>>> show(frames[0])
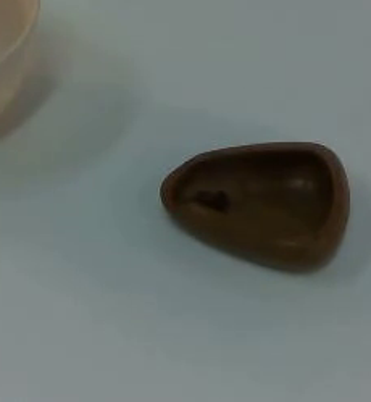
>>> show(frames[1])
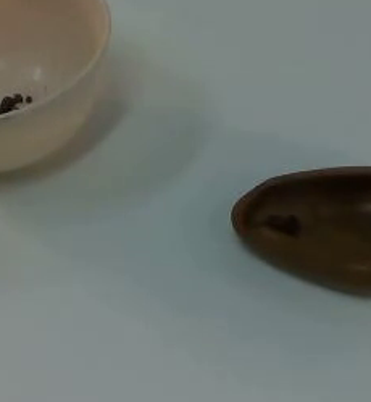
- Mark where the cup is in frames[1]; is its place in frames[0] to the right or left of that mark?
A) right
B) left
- B)
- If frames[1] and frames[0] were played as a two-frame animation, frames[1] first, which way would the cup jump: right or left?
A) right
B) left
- B)
